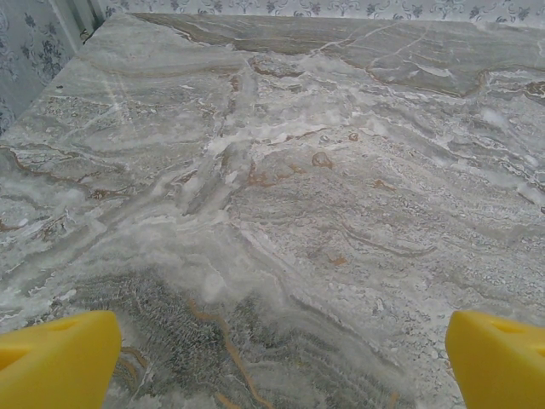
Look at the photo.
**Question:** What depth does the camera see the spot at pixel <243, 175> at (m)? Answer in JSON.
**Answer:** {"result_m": 0.216}

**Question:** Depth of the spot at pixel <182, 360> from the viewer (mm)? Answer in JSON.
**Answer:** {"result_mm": 147}

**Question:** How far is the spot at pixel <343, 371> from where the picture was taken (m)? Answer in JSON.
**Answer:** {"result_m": 0.144}

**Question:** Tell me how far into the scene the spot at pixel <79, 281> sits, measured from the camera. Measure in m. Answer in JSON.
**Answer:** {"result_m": 0.171}

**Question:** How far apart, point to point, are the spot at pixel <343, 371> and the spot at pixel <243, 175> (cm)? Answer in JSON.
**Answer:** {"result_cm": 12.7}

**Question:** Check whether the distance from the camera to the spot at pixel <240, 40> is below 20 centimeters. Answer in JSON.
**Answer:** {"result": false}

